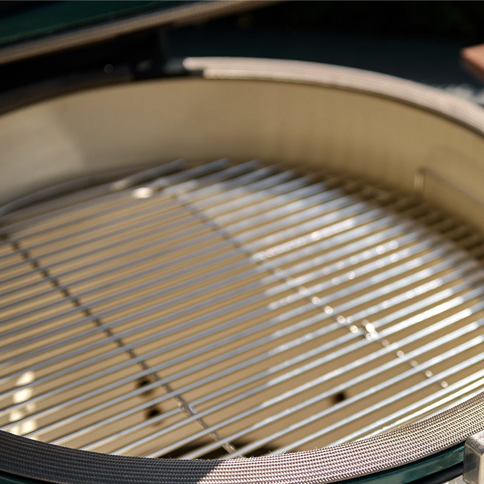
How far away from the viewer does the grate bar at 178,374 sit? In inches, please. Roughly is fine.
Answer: approximately 38 inches
